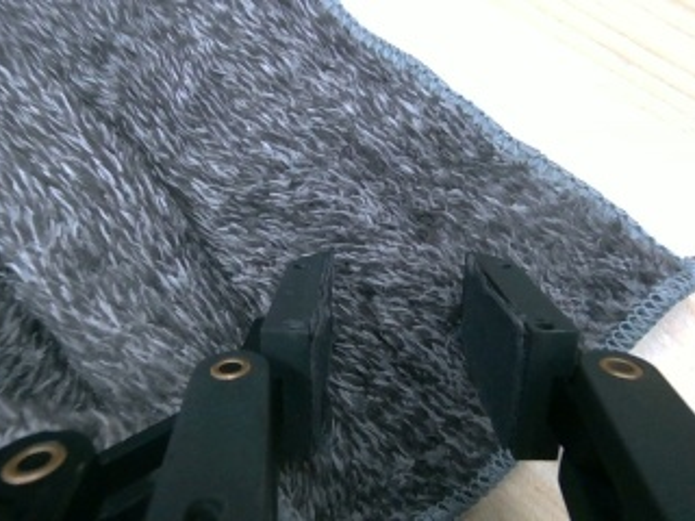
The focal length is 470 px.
What's farther from the viewpoint: the spot at pixel [207, 231] or the spot at pixel [531, 411]?
Answer: That's the spot at pixel [207, 231].
What's farther from the viewpoint: the spot at pixel [324, 64] or the spot at pixel [420, 250]?
Answer: That's the spot at pixel [324, 64].
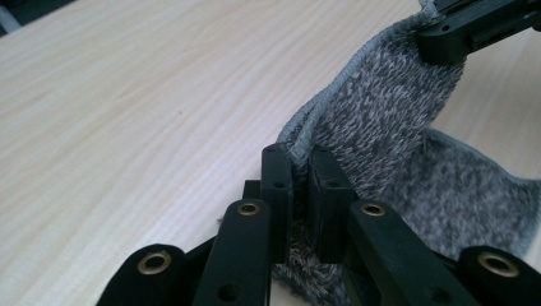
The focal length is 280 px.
What's farther from the viewpoint: the spot at pixel [183, 193] or the spot at pixel [397, 107]?
Answer: That's the spot at pixel [183, 193].
What's farther from the viewpoint: the spot at pixel [484, 211] or the spot at pixel [368, 186]?
Answer: That's the spot at pixel [484, 211].
